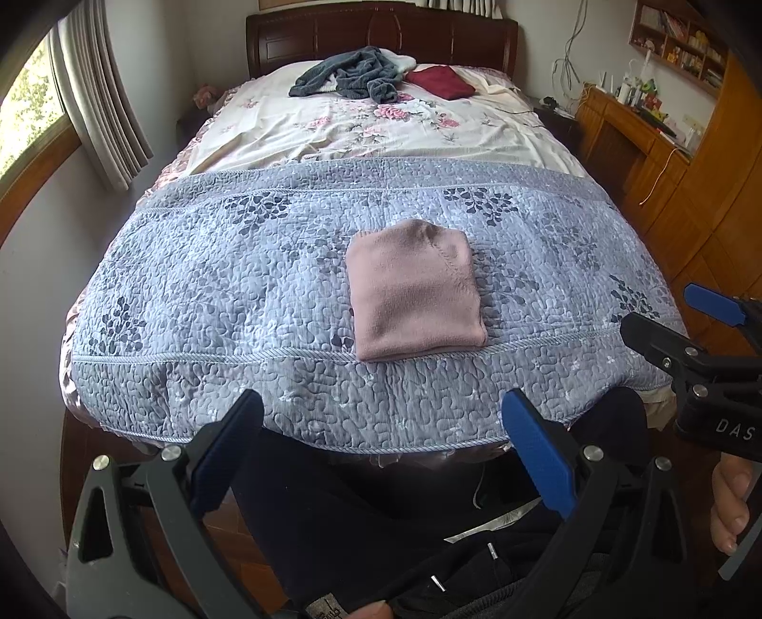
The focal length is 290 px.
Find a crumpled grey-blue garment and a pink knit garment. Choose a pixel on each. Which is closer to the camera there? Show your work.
Crumpled grey-blue garment: pixel (354, 74), depth ≈ 108.8 cm
Pink knit garment: pixel (413, 291), depth ≈ 48.4 cm
Depths: 48.4 < 108.8
Answer: pink knit garment
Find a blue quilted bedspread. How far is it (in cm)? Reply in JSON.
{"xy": [214, 285], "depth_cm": 52.8}
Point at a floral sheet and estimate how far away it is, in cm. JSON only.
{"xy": [372, 128], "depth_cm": 95.4}
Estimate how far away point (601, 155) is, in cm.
161.7
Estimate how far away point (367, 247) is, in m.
0.52
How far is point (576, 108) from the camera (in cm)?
158.1
